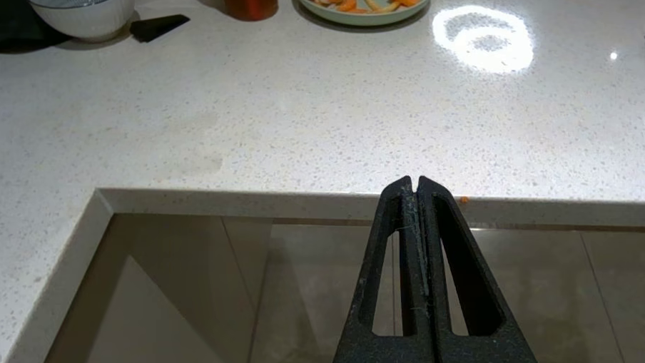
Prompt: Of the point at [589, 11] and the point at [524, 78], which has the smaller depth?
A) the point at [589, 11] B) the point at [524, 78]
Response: B

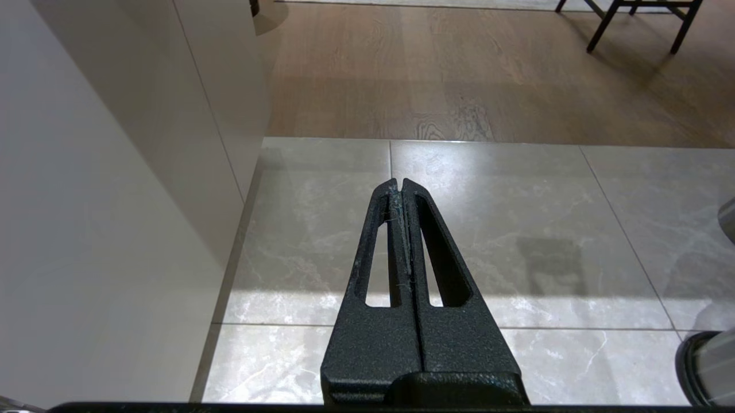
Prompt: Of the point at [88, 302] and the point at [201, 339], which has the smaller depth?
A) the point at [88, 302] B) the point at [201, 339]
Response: A

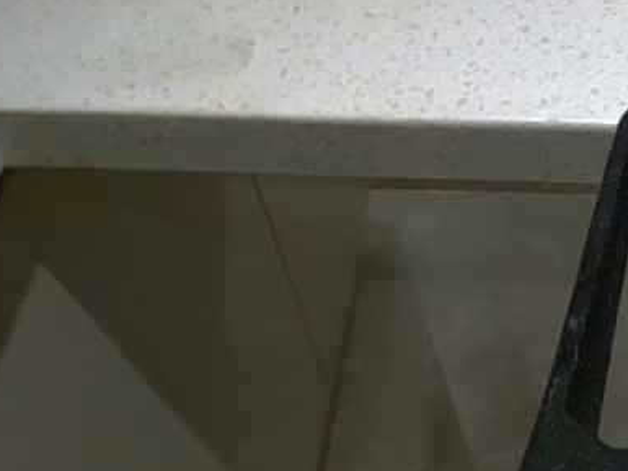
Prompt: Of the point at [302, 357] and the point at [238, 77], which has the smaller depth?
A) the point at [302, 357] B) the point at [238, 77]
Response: B

